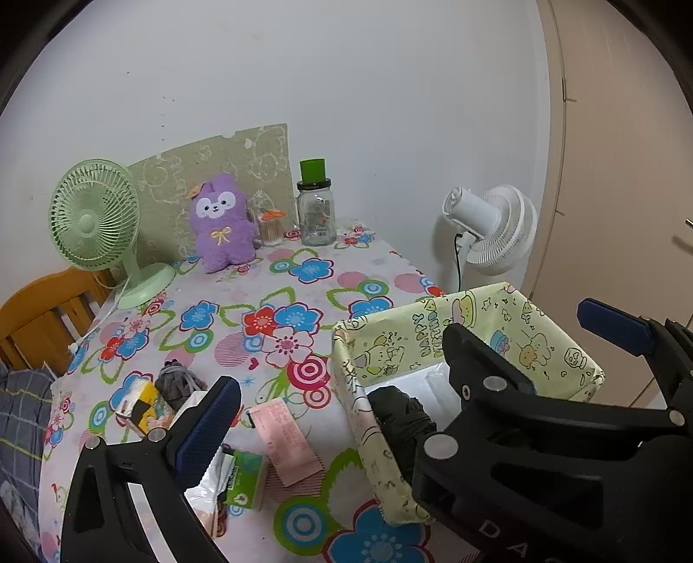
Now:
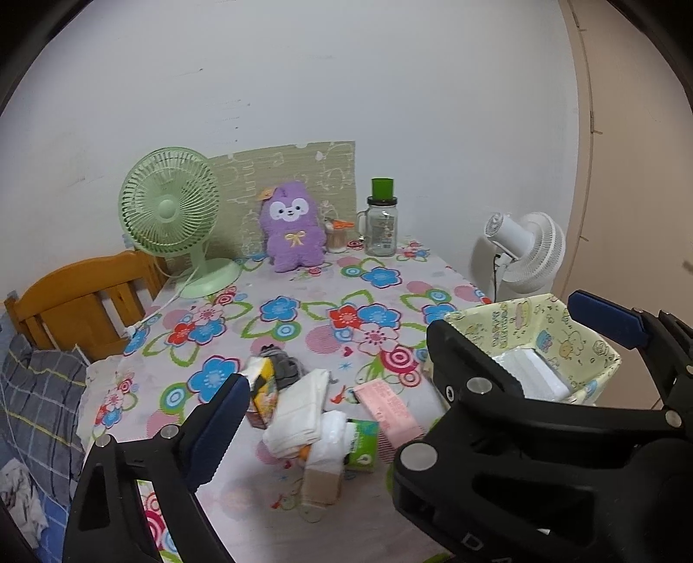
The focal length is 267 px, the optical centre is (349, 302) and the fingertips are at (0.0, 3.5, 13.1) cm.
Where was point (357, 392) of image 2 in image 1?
[252, 414]
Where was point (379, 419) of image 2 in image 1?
[269, 450]
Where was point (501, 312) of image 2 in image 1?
[427, 314]
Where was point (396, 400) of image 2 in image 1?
[293, 426]
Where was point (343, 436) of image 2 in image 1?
[219, 470]
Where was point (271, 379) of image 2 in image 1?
[157, 402]
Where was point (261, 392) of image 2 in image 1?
[148, 416]
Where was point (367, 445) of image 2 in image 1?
[246, 483]
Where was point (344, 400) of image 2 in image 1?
[240, 423]
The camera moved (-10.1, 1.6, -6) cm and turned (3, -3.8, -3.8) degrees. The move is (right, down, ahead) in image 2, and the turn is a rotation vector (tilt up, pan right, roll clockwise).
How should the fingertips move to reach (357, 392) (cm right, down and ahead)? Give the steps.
Same point in image 1: (252, 414)
Lens distortion: too large to triangulate
Estimated depth ≈ 30.6 cm
Right of the camera ≈ 0.9 cm
Down from the camera ≈ 10.7 cm
From the fingertips = (right, down, depth) − fingertips = (0.9, 10.7, 30.6) − (0.0, 3.5, 13.1) = (0.9, 7.2, 17.5) cm
Between the fingers? no
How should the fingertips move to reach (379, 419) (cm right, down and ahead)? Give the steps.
Same point in image 1: (269, 450)
Lens distortion: too large to triangulate
Estimated depth ≈ 27.1 cm
Right of the camera ≈ 3.3 cm
Down from the camera ≈ 12.7 cm
From the fingertips = (right, down, depth) − fingertips = (3.3, 12.7, 27.1) − (0.0, 3.5, 13.1) = (3.3, 9.2, 14.0) cm
Between the fingers? no
